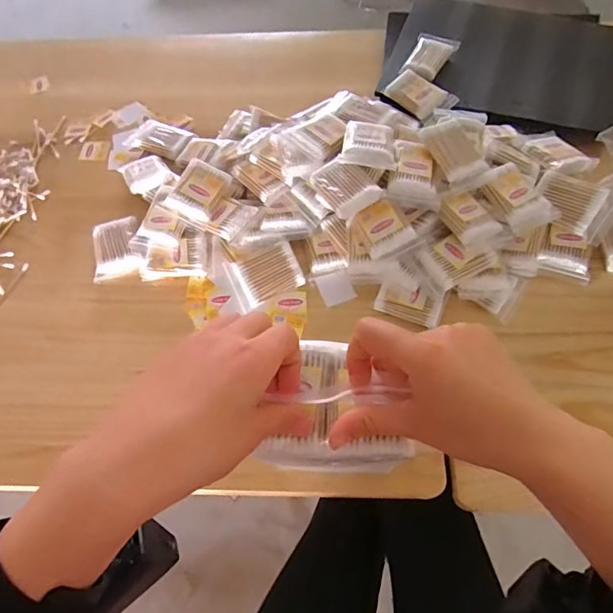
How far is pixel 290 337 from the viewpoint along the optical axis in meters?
0.280

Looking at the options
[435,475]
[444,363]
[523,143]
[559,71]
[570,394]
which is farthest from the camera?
[559,71]

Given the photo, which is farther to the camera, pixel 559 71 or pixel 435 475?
pixel 559 71

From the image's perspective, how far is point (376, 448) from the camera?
0.290 meters

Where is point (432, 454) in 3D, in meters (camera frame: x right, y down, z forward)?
(0.127, 0.150, 0.470)

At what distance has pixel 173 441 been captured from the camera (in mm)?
223

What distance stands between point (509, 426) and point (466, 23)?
0.774 m

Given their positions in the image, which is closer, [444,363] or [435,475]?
[444,363]

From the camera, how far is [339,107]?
0.631m

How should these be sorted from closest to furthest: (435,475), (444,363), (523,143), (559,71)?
(444,363) → (435,475) → (523,143) → (559,71)

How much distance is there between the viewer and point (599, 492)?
0.231 m

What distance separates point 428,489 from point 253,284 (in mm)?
293

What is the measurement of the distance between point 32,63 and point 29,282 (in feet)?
1.524

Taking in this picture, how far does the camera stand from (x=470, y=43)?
758 mm

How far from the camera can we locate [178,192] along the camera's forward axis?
57.4 cm

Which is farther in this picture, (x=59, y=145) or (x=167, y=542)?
(x=59, y=145)

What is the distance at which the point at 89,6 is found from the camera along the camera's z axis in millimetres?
2109

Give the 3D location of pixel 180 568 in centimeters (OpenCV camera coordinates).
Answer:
(-25.3, 52.3, 93.1)

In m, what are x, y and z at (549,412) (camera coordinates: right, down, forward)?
(0.128, 0.056, 0.246)

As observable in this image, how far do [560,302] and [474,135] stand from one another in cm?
23.3

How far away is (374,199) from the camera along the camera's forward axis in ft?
1.720

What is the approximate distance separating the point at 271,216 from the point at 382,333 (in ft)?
1.161

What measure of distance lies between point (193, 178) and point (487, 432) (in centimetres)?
47.5
